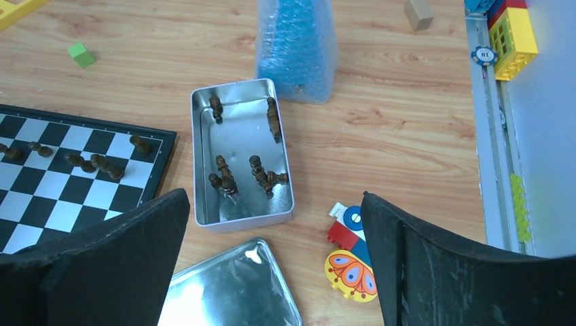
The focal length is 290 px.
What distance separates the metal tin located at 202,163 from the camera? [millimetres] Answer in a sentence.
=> The depth at the metal tin located at 202,163 is 388 mm.
